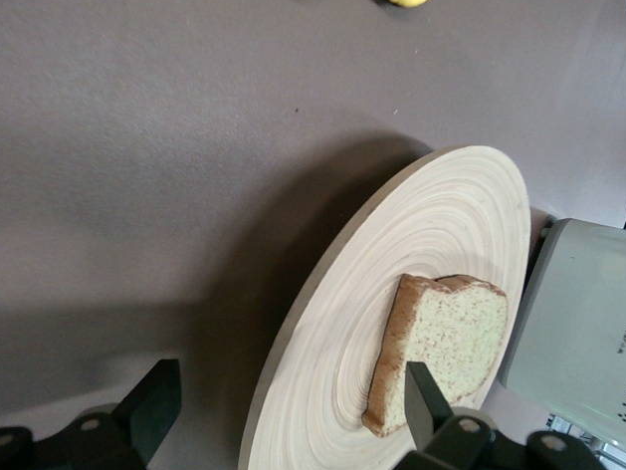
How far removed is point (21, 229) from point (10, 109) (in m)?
0.036

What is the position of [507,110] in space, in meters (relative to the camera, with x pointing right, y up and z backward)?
(0.170, 0.109, -0.335)

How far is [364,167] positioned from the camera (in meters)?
0.225

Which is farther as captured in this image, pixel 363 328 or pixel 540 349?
pixel 540 349

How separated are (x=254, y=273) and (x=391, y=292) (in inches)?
3.77

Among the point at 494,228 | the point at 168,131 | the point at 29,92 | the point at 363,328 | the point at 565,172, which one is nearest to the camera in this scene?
the point at 29,92

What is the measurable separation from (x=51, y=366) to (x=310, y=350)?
103mm

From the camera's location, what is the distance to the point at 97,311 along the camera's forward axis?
0.142 metres

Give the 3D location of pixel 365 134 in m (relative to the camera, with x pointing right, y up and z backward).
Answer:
(0.030, 0.056, -0.217)

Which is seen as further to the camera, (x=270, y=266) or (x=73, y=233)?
(x=270, y=266)

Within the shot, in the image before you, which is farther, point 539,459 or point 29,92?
point 29,92

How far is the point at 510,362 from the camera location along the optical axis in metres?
0.498

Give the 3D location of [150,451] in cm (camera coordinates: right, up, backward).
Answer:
(-5.3, -7.1, -12.5)

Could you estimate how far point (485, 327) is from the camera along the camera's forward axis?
0.315m

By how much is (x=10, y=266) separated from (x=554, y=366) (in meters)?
0.541

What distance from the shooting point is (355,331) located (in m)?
0.226

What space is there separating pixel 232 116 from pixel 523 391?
0.510 meters

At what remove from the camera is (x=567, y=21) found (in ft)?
1.236

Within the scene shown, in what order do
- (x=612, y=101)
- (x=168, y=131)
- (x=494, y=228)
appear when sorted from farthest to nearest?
(x=612, y=101) > (x=494, y=228) > (x=168, y=131)

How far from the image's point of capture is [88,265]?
0.445 feet

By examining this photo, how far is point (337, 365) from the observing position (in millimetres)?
224

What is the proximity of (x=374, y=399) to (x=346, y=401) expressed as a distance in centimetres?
2.2

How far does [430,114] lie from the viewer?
0.255 m
